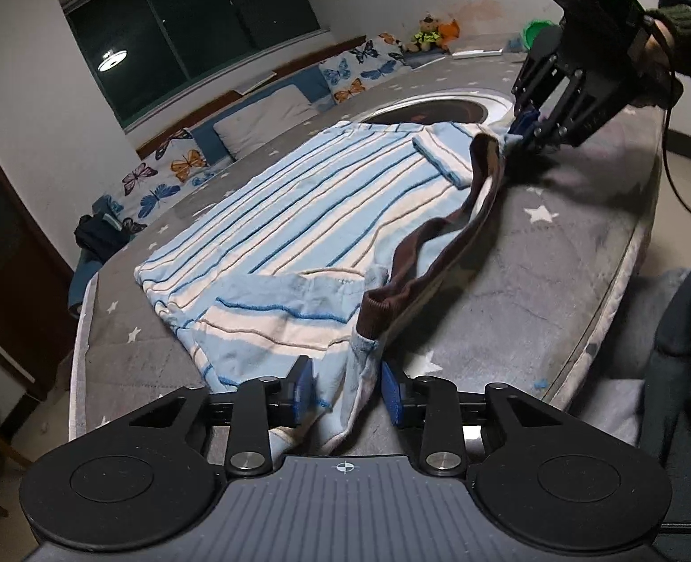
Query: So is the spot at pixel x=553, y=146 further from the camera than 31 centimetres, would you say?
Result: no
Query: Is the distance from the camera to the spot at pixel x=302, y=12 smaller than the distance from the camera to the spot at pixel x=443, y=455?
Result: no
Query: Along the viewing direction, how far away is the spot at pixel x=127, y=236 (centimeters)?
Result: 124.9
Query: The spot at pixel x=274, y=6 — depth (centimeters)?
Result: 221.6
